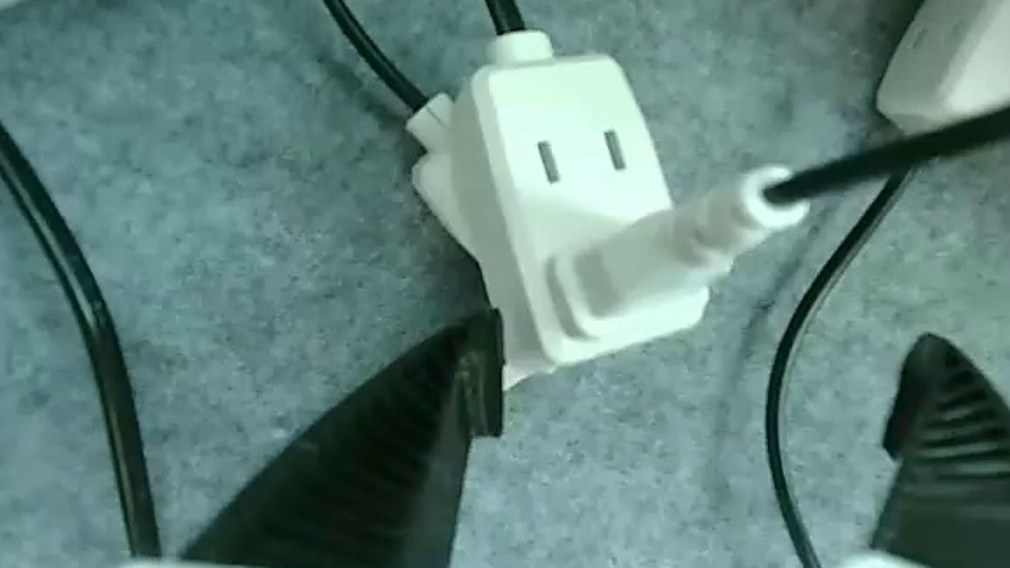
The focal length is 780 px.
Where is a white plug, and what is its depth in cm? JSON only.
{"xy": [629, 265], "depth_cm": 12.5}
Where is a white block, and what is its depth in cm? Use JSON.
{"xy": [552, 180], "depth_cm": 14.3}
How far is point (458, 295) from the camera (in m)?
0.172
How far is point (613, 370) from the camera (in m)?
0.185
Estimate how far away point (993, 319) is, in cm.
22.1
